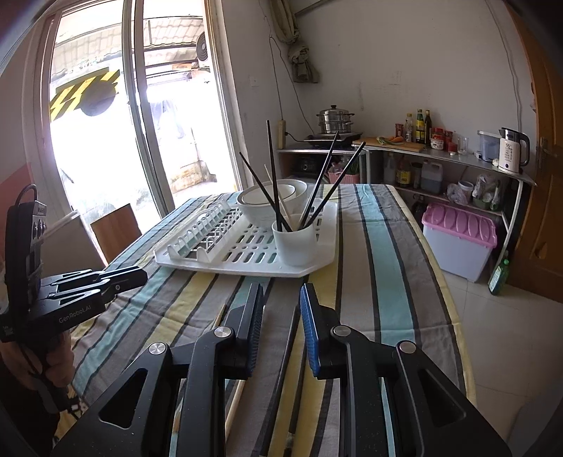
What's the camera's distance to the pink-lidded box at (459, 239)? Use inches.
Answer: 36.4 in
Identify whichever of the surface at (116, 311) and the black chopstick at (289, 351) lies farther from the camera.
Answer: the surface at (116, 311)
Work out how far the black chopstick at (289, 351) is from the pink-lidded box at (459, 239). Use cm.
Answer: 124.2 cm
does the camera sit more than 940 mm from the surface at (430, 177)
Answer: yes
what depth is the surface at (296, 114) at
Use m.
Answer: 1.655 m
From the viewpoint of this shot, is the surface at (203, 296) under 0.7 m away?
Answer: yes
